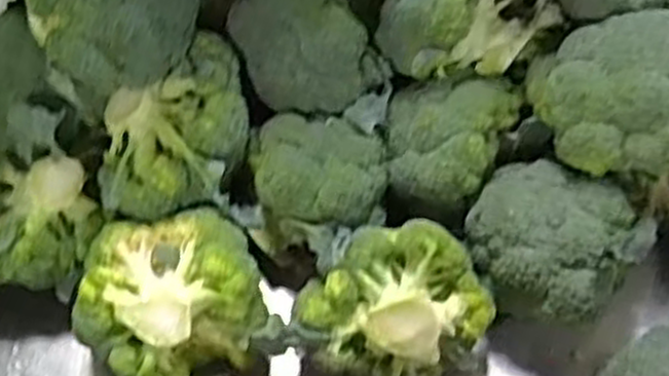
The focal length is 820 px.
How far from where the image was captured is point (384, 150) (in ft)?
1.912

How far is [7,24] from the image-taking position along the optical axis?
0.534m

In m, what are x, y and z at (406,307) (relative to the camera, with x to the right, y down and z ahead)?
(0.042, 0.071, 0.497)

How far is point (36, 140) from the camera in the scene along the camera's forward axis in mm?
548

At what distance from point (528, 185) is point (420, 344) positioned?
129 mm

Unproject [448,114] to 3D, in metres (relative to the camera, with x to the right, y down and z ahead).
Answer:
(0.077, -0.051, 0.567)

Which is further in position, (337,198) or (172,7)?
(337,198)

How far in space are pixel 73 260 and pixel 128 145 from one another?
0.092 metres

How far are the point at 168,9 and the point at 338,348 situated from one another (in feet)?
0.787

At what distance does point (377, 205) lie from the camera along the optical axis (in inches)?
22.84

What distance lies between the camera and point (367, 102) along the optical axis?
0.574 m

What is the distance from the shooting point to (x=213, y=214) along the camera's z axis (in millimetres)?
542

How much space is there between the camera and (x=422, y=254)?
0.529 metres

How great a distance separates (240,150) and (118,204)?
0.091m

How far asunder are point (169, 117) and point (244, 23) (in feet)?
0.277

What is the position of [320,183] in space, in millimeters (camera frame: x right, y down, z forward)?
(-11, -3, 546)

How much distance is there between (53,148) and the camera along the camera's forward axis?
555 mm

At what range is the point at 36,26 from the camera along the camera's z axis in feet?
1.699

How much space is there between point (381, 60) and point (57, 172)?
0.808 feet
